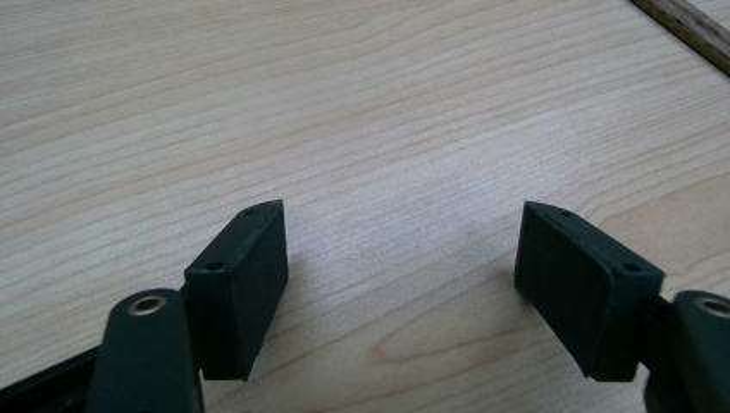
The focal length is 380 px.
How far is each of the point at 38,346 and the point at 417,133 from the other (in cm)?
12.9

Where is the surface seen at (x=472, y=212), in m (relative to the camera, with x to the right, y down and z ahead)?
(0.034, 0.002, 0.119)

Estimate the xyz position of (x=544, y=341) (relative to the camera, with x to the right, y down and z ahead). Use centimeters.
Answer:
(4.8, 3.6, 10.0)

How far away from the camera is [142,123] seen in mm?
137

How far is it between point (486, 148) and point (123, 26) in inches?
6.51

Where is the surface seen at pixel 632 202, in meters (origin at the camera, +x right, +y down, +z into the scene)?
(0.087, -0.002, 0.121)

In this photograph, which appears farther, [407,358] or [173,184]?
[173,184]

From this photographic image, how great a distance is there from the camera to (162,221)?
4.65 inches

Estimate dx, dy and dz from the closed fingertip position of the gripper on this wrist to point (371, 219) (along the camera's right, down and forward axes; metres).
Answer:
(-0.008, -0.004, 0.005)

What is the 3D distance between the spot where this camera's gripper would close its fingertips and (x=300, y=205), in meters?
0.032

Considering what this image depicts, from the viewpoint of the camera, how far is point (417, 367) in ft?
0.320

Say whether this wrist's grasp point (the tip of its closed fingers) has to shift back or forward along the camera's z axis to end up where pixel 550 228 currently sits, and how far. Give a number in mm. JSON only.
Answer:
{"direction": "back", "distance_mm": 34}

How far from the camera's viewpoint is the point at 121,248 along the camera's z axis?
0.113 meters

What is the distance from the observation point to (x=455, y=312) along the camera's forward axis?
0.104 metres

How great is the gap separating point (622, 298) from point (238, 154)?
0.116m

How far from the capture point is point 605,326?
65 millimetres

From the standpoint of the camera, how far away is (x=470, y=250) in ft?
0.370

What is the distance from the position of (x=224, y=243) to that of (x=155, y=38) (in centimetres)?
13.4

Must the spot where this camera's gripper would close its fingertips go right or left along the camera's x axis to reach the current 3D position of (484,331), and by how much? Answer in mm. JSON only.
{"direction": "right", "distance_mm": 23}

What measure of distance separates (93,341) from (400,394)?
0.274 feet

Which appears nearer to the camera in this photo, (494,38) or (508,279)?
(508,279)

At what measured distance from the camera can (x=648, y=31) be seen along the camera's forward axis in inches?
6.35

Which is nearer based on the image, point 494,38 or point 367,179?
point 367,179

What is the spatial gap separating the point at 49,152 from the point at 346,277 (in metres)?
0.116

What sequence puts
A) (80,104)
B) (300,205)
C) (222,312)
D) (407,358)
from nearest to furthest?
(222,312)
(407,358)
(300,205)
(80,104)

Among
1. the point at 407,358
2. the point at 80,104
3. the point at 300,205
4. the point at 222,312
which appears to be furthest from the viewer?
the point at 80,104

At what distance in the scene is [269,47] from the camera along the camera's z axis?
0.157m
